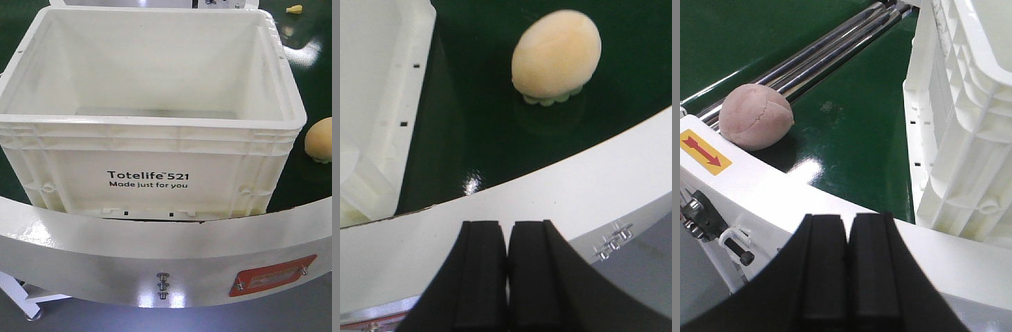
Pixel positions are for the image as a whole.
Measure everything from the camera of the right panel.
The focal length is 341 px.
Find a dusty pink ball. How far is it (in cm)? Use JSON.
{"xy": [757, 115], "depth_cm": 39.7}
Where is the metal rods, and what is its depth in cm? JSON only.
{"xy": [828, 49], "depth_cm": 60.7}
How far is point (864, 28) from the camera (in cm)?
64.5
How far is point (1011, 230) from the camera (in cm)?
34.7
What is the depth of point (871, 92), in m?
0.54
